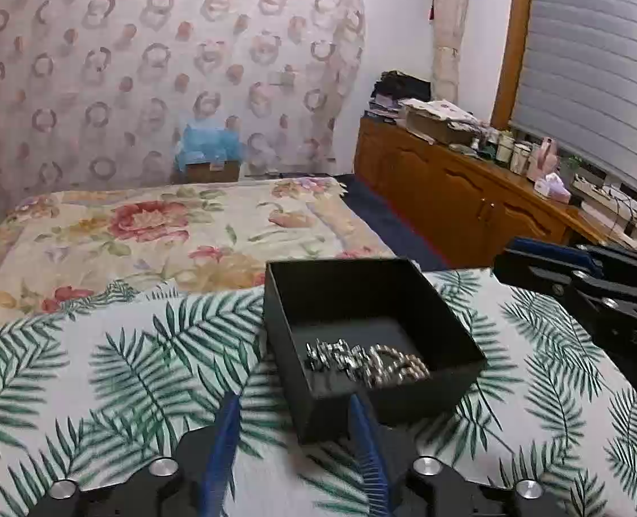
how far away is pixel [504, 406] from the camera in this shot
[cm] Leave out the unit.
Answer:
24.4
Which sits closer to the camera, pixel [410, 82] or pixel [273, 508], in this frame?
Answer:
pixel [273, 508]
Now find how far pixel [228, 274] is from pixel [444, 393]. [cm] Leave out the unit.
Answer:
67.4
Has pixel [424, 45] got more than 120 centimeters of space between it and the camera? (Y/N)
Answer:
Y
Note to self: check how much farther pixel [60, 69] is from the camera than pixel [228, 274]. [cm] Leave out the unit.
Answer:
46.4
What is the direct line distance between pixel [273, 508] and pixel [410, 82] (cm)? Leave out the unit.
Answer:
228.9
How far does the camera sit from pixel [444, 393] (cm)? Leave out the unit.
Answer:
20.8
